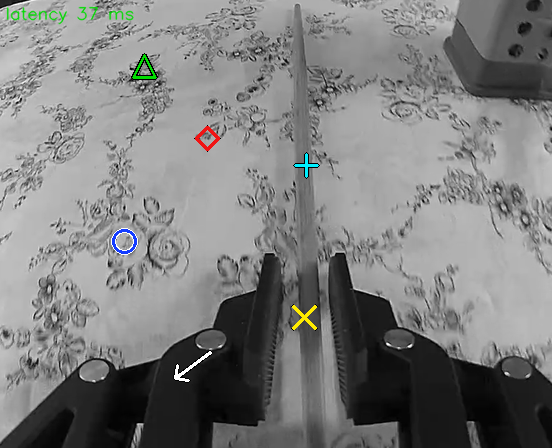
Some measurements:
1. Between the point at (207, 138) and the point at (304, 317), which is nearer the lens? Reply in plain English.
In this photo, of the point at (304, 317) and the point at (207, 138), the one closer to the camera is the point at (304, 317).
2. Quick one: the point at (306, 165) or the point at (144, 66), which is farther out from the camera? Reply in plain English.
Looking at the point at (144, 66) and the point at (306, 165), the one further back is the point at (144, 66).
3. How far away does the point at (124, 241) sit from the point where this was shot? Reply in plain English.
In camera coordinates, the point at (124, 241) has a depth of 5.6 inches.
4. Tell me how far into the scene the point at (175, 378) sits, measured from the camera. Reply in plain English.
The scene depth at the point at (175, 378) is 2.8 inches.
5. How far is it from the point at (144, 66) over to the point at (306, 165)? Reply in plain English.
The vector from the point at (144, 66) to the point at (306, 165) has a length of 4.7 inches.
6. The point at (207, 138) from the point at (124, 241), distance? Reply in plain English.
The actual distance between the point at (207, 138) and the point at (124, 241) is close to 2.3 inches.
